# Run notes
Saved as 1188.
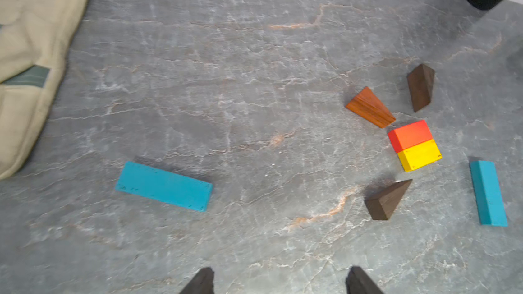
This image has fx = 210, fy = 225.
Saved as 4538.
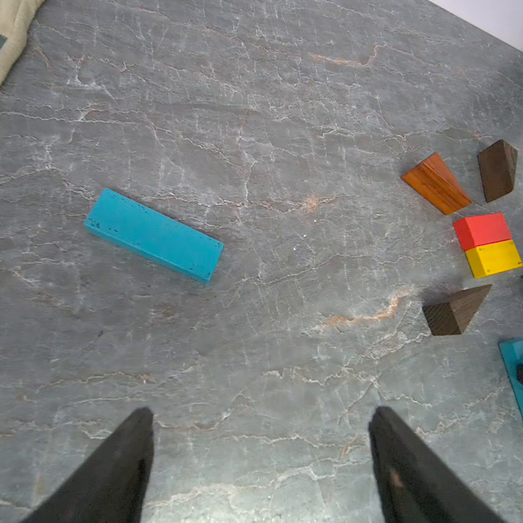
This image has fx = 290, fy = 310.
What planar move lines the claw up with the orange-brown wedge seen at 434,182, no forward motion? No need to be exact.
18cm to the right, 2cm up

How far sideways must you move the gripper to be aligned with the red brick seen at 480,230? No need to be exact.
23cm to the right

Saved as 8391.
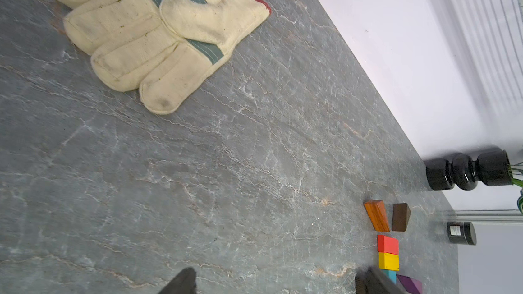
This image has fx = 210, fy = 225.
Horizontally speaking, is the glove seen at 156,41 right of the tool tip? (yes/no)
no

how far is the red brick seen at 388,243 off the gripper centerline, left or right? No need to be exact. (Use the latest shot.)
23cm to the right

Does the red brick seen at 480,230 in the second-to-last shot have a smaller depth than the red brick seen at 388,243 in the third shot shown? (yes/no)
yes

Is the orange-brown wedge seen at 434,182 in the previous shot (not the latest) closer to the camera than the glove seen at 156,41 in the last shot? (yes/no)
no

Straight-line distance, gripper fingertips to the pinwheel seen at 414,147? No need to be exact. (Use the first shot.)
29cm

